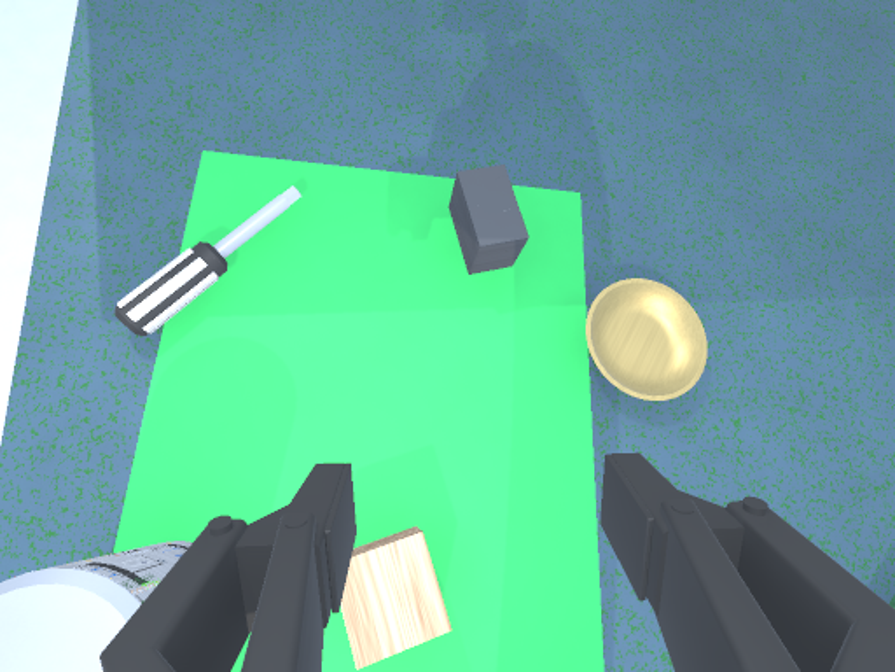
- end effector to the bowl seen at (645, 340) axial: 19.7 cm
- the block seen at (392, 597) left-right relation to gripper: left
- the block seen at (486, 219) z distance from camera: 29.9 cm
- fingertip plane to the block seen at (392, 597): 7.4 cm
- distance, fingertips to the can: 13.5 cm
